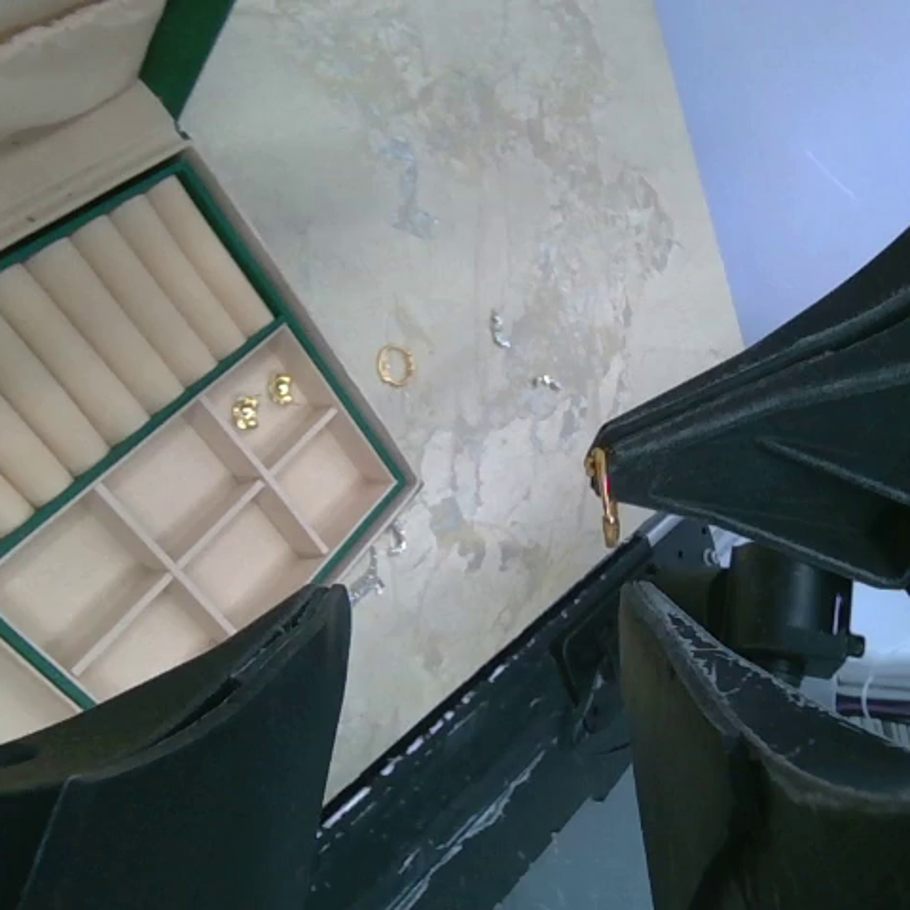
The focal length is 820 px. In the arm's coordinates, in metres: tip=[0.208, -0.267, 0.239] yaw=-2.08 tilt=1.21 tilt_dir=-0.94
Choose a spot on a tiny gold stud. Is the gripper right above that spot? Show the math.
Tiny gold stud: pixel (247, 418)
Where the gripper would land: (87, 605)
Error right in the picture ≈ 0.051 m
Error up in the picture ≈ 0.073 m
Picture right, in the arm's axes = (cos(yaw), sin(yaw)) = (cos(-2.08), sin(-2.08)) = (-0.487, -0.873)
Picture up, in the arm's axes = (-sin(yaw), cos(yaw)) = (0.873, -0.487)
Move = error right × picture right + error up × picture up = 0.051 × (-0.487, -0.873) + 0.073 × (0.873, -0.487) = (0.039, -0.080) m
Target = tip + move = (0.208, -0.267) + (0.039, -0.080) = (0.247, -0.347) m
Length of the move = √(0.039² + (-0.080)²) = 0.089 m
Lined up (within 0.02 m)? 0.089 ≥ 0.02, so no
